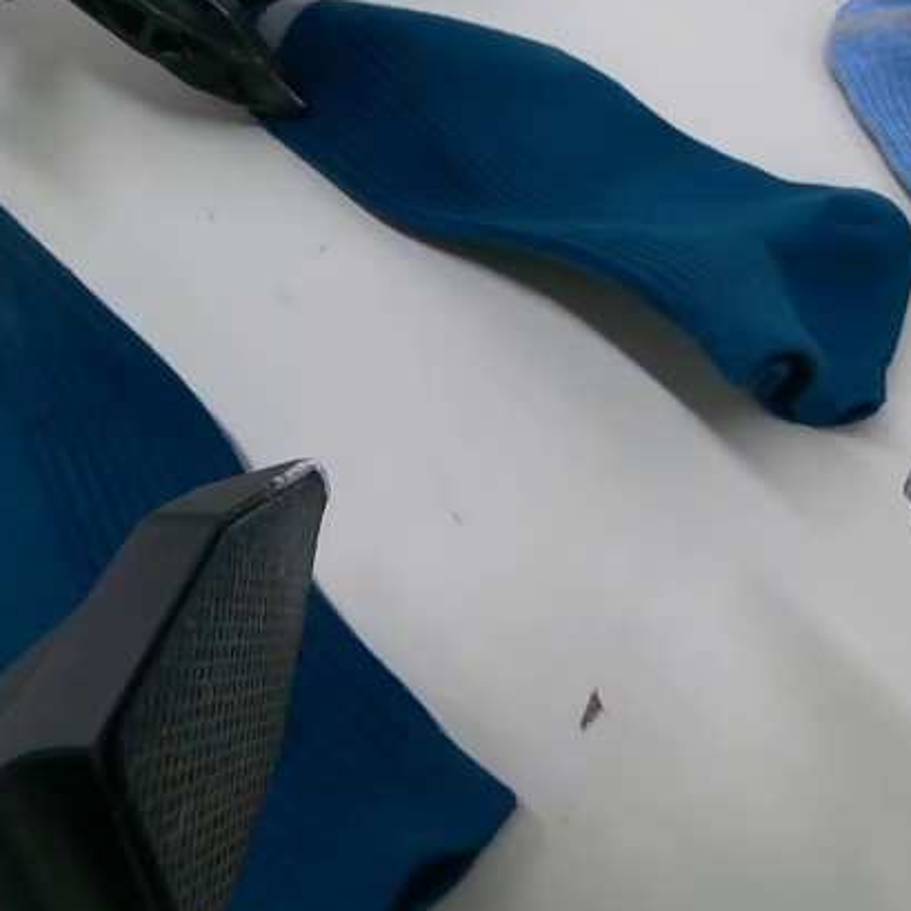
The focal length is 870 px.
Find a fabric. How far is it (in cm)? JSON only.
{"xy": [469, 134], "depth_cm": 22.5}
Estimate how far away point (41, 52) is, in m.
0.234
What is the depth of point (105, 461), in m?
0.165
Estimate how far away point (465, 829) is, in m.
0.140
